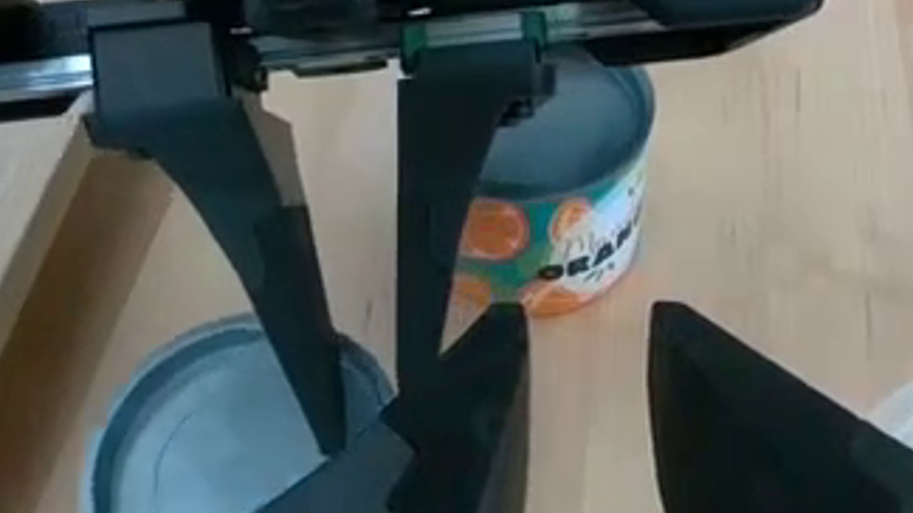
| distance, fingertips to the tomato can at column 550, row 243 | 5 inches |
